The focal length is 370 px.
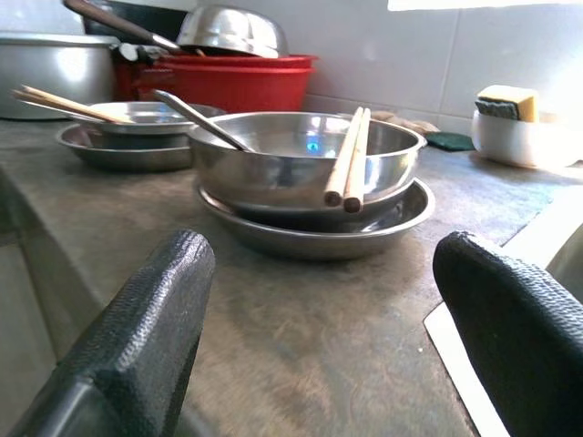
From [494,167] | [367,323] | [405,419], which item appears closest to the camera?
[405,419]

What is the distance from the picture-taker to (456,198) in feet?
1.117

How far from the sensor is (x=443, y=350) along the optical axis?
0.157m

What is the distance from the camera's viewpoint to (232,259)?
0.218 m

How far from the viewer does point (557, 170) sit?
44.0 cm

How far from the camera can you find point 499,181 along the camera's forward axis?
1.301ft

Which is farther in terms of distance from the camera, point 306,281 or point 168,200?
point 168,200

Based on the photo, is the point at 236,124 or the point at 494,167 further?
the point at 494,167

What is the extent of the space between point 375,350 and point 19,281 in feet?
1.464

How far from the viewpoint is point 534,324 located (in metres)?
0.064

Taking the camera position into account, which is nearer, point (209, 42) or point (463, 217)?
point (463, 217)

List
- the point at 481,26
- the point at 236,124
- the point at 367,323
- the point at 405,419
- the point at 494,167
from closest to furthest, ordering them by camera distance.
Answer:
the point at 405,419
the point at 367,323
the point at 236,124
the point at 494,167
the point at 481,26

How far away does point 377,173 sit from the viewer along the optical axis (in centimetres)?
19.6

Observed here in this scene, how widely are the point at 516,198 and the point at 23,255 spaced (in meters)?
0.524

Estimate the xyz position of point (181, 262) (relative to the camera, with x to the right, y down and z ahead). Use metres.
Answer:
(-0.023, 0.010, 0.079)

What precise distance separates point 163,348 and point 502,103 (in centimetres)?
47.7

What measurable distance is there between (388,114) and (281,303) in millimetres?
569

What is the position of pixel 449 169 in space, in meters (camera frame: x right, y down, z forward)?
(0.184, -0.052, 0.430)

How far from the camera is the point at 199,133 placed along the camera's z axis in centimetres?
24.3

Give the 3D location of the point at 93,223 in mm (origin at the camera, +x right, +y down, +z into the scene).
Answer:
(-138, 6, 257)

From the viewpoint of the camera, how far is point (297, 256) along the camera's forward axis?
21.4 centimetres

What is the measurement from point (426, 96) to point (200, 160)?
528 mm

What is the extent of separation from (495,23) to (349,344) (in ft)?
1.861
